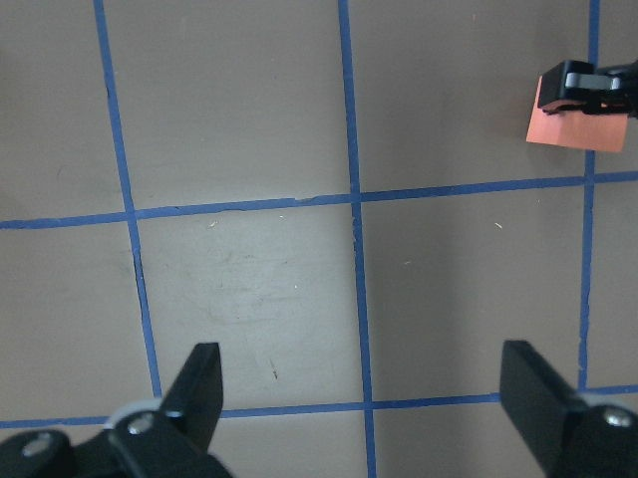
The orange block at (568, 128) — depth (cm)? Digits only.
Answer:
40.7
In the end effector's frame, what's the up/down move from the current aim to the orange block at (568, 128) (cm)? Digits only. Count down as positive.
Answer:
-8.0
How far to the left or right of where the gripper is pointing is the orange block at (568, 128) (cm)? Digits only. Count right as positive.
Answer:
19.3
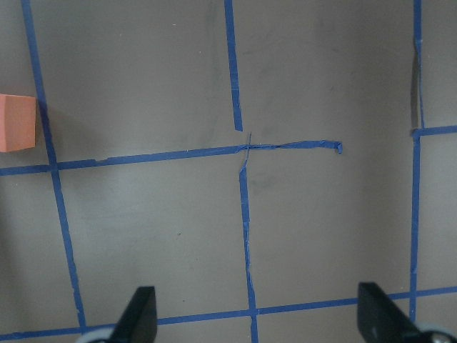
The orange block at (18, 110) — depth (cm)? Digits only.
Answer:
37.8
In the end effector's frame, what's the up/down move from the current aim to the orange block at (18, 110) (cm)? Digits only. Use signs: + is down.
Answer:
-10.6
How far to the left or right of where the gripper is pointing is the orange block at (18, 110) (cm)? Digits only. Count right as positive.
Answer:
-25.6
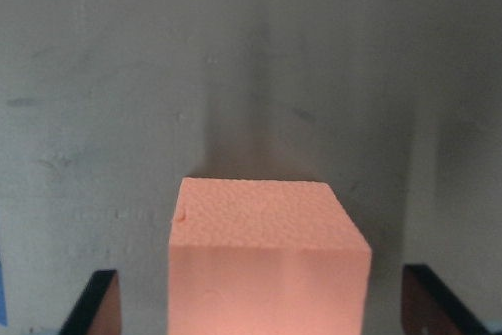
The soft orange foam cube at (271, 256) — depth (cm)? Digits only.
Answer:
13.2
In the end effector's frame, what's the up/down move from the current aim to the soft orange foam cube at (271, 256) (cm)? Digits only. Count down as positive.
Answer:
-1.9
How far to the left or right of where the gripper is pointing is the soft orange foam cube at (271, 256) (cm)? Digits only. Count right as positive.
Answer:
0.2
